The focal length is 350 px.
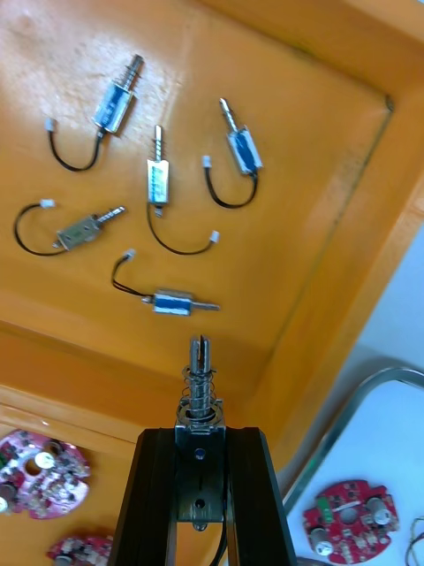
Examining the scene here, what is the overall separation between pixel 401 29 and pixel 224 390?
0.910 ft

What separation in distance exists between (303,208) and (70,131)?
181 millimetres

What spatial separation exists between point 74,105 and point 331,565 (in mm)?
484

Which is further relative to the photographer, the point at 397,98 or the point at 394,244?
the point at 397,98

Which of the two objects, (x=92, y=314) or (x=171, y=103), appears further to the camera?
(x=92, y=314)

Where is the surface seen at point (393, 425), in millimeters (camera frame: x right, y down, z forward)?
(179, 143, 324)

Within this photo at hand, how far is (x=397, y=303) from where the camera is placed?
0.964 ft

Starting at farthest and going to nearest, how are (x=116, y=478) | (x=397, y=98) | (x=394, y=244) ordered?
(x=116, y=478) → (x=397, y=98) → (x=394, y=244)

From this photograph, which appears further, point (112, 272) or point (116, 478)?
point (116, 478)

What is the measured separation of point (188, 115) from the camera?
0.25m

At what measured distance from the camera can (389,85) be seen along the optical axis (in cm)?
23.4

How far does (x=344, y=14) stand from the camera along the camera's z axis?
0.18 metres

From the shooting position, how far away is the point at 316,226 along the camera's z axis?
27.1 centimetres

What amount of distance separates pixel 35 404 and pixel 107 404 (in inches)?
1.84

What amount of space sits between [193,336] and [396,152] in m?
0.20

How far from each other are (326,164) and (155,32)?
5.93 inches

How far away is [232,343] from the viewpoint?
296mm

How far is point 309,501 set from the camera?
34.0 cm

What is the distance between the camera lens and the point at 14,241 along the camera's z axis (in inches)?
10.42

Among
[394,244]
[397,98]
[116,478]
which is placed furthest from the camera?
[116,478]

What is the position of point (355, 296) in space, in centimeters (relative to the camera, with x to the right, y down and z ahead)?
(9.6, 1.4, 21.8)

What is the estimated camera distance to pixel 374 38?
0.634ft

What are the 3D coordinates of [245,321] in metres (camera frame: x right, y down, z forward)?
(0.035, 0.039, 0.291)
